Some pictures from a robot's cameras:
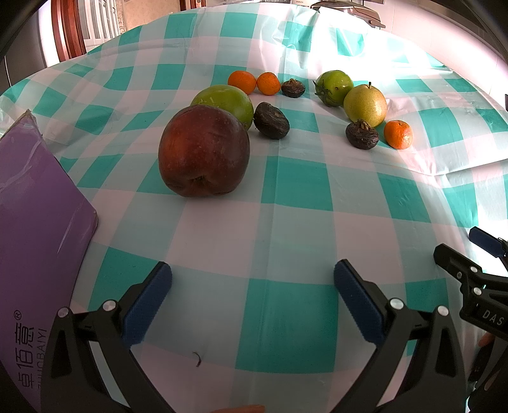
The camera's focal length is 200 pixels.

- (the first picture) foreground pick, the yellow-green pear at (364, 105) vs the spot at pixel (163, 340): the spot at pixel (163, 340)
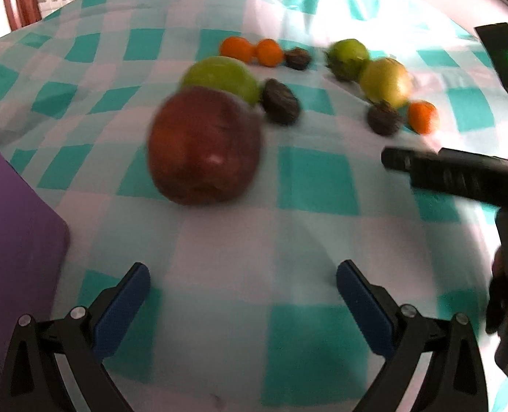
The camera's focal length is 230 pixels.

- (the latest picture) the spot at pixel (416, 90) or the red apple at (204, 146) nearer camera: the red apple at (204, 146)
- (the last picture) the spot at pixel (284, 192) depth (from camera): 14.6 cm
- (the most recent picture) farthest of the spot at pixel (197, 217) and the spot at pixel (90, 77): the spot at pixel (90, 77)
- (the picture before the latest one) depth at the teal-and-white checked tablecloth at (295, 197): 15.2 cm
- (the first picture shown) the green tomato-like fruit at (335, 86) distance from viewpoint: 22.3 cm
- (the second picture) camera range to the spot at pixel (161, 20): 22.4 cm
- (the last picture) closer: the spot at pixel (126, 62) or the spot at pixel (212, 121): the spot at pixel (212, 121)
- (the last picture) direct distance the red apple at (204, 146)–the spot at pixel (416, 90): 27.3 cm
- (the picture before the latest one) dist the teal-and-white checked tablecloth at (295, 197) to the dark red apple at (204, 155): 7.8 cm
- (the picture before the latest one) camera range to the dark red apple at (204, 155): 10.9 cm
